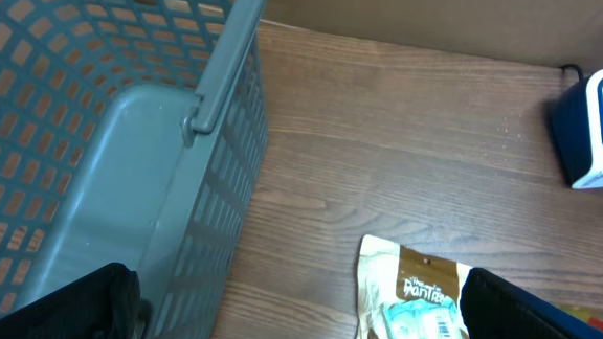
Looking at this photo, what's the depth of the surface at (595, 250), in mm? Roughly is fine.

roughly 396 mm

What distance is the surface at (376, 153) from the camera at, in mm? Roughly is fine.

roughly 452 mm

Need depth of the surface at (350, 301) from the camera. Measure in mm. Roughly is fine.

roughly 399 mm

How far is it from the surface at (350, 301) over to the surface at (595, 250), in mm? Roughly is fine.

roughly 288 mm

